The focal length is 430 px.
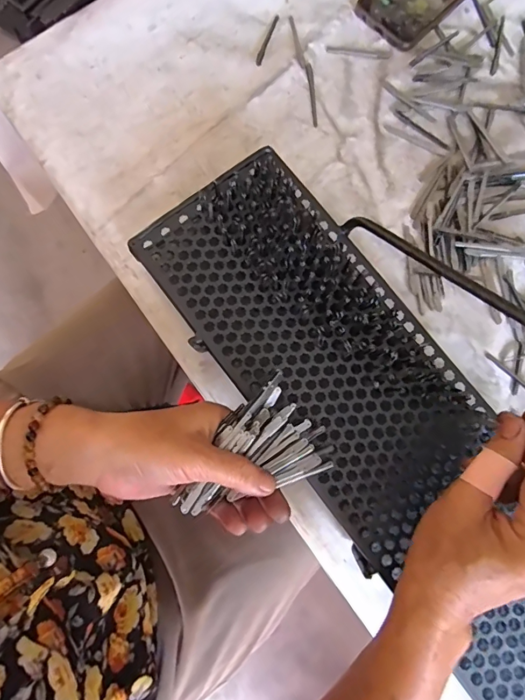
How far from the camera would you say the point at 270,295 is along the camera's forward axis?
33.3 cm

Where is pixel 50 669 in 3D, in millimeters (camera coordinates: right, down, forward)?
(-110, 165, 230)

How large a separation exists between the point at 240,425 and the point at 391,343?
0.131 meters

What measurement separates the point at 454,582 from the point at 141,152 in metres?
0.429

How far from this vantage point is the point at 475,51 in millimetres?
433

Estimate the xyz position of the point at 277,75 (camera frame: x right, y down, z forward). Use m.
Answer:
(0.016, -0.283, 0.423)

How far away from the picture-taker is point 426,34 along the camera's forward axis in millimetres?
432

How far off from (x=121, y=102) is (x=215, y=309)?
260 mm

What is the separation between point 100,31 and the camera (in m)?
0.423

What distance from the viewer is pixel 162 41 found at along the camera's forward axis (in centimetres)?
43.0

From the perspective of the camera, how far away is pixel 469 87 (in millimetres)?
429

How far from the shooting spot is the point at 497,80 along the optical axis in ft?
1.415

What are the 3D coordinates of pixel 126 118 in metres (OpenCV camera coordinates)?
(-0.136, -0.232, 0.415)

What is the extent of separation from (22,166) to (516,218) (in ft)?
1.922

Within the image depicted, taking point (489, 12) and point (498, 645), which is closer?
point (498, 645)

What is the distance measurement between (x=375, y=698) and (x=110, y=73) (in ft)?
1.822

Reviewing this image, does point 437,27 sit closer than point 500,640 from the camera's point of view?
No

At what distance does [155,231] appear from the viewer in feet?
1.092

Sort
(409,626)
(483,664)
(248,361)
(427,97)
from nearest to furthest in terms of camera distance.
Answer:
(409,626)
(248,361)
(483,664)
(427,97)

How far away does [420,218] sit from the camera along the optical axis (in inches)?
16.06

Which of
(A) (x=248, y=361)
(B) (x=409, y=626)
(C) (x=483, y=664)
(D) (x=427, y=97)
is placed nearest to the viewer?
(B) (x=409, y=626)

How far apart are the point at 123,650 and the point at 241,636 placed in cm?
12.3

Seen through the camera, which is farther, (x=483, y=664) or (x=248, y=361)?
(x=483, y=664)
